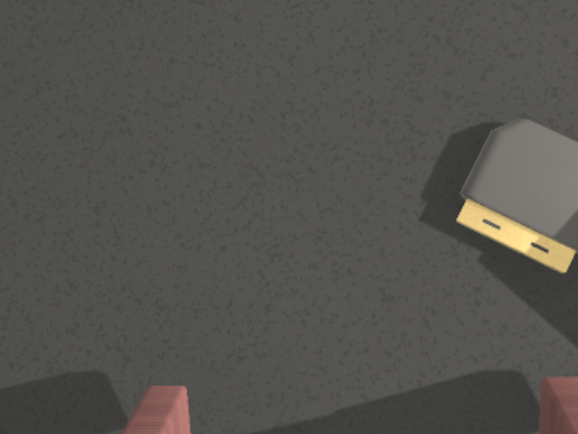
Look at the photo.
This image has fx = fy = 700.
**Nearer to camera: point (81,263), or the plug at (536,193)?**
the plug at (536,193)

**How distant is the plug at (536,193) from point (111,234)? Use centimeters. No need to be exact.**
11 cm

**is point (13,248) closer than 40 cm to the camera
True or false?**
true

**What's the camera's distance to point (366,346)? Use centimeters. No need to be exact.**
18 cm

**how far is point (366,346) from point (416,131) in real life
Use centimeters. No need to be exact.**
6 cm

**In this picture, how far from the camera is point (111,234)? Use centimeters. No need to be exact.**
20 cm

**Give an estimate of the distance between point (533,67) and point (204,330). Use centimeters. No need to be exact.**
11 cm

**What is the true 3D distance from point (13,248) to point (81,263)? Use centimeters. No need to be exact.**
2 cm

